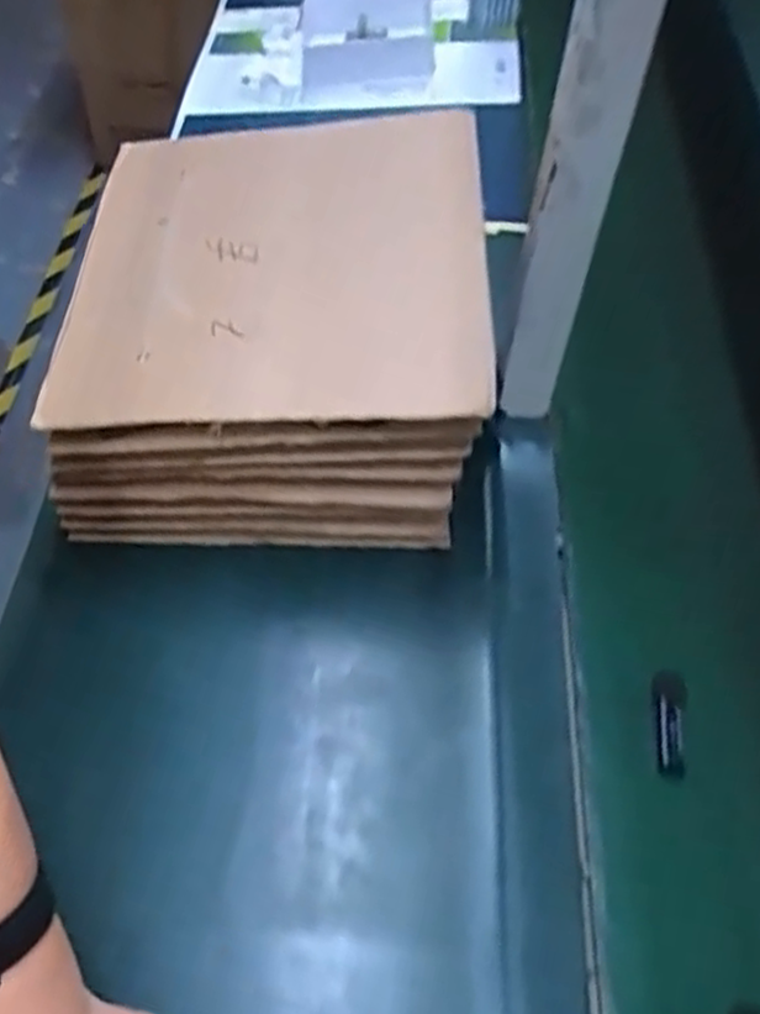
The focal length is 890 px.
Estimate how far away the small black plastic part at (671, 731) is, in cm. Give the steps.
Edges: (667, 670), (675, 778)
Physical span ~ 7.0 cm
Span in pixels = sqrt((675 - 667)**2 + (778 - 670)**2) = 108 px
Distance from the camera = focal length * physical span / span in pixels = 890 * 7.0 / 108 = 57.7 cm
